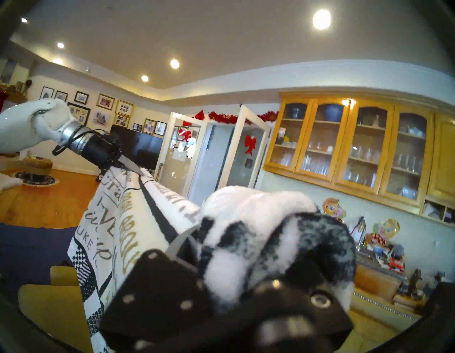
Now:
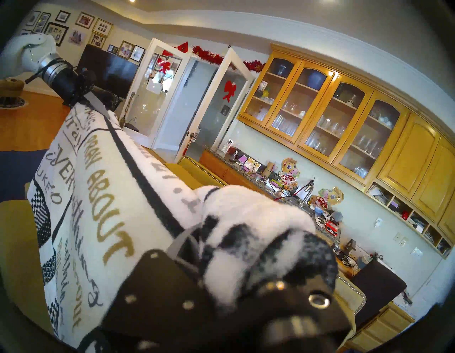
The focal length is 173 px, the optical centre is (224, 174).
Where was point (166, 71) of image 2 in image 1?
[188, 139]
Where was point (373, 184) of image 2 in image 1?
[425, 202]
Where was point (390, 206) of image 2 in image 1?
[445, 218]
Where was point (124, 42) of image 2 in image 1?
[146, 119]
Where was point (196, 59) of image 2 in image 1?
[213, 123]
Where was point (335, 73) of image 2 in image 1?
[350, 100]
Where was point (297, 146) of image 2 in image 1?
[335, 184]
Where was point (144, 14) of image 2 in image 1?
[160, 92]
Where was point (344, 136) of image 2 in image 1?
[382, 161]
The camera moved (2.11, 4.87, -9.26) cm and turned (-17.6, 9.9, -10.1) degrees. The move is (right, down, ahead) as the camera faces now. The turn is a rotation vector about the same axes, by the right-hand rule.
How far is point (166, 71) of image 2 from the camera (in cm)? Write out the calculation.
Match in image 1: (188, 139)
Lens distortion: too large to triangulate
Estimated depth: about 319.5 cm
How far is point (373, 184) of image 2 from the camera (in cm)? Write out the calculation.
Match in image 1: (425, 202)
Lens distortion: too large to triangulate
Estimated depth: about 155.0 cm
